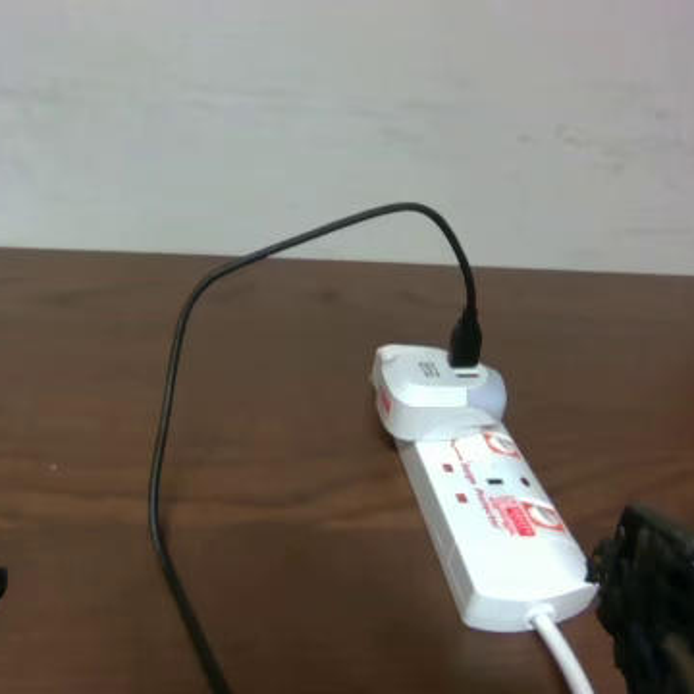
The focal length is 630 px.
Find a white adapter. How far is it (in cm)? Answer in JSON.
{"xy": [509, 552], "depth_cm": 28.5}
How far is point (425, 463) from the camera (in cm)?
33.3
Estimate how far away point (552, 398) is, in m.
0.439
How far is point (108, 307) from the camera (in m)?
0.507
